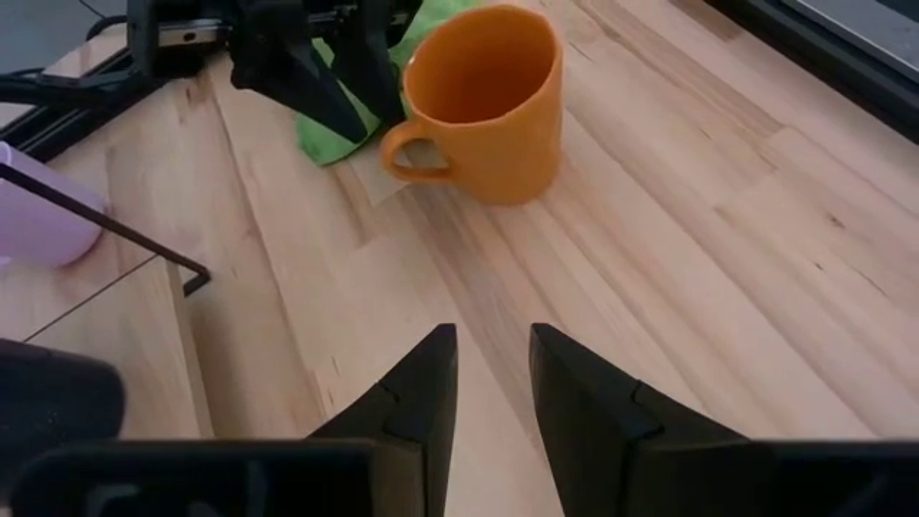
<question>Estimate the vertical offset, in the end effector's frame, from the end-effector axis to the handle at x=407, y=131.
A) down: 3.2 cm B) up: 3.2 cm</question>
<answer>B) up: 3.2 cm</answer>
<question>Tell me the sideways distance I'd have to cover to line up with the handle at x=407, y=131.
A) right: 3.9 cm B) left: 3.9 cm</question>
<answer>B) left: 3.9 cm</answer>
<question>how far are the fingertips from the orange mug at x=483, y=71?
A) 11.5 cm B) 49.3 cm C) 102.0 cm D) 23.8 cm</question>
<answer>D) 23.8 cm</answer>
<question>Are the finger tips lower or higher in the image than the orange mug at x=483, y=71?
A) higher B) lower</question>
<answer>B) lower</answer>
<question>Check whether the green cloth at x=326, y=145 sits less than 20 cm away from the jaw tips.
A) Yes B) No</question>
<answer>B) No</answer>
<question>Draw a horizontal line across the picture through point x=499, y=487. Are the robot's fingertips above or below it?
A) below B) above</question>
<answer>B) above</answer>
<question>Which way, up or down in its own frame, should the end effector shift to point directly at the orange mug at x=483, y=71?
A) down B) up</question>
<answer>B) up</answer>
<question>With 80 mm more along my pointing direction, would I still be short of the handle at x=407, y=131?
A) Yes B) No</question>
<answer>A) Yes</answer>
